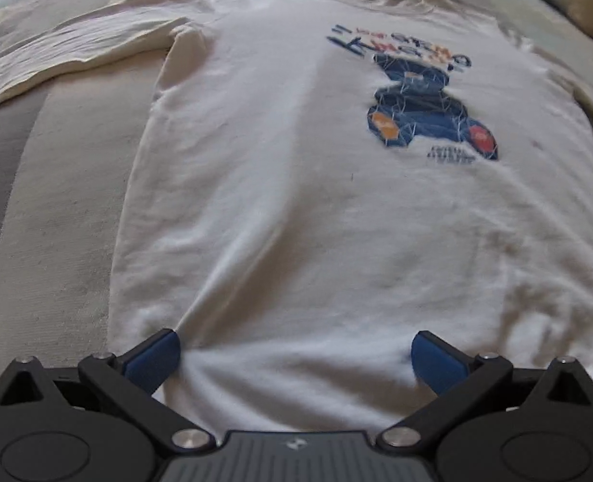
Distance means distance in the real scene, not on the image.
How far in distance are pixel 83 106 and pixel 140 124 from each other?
6.0 cm

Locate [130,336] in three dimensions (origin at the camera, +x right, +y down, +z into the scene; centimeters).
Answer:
(-7.4, 4.2, 14.4)

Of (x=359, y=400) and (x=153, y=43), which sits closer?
(x=359, y=400)

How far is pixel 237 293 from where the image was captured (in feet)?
0.52

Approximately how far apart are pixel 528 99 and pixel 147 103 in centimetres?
34.1

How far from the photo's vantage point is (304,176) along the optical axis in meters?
0.20

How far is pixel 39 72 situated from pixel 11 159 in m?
0.10

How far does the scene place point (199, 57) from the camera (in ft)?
0.82

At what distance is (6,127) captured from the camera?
20.5cm

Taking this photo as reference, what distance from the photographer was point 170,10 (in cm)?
29.9

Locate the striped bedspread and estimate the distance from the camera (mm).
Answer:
(12, 193), 178 mm

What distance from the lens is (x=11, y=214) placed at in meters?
0.17

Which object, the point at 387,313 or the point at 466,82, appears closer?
the point at 387,313

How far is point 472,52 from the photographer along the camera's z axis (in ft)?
1.03

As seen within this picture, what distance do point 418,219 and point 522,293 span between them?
7.6cm

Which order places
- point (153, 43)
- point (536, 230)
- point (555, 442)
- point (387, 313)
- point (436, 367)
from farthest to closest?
1. point (153, 43)
2. point (536, 230)
3. point (387, 313)
4. point (436, 367)
5. point (555, 442)

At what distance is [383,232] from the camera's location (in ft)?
0.61

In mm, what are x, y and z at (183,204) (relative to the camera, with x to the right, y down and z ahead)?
(-60, -19, 183)
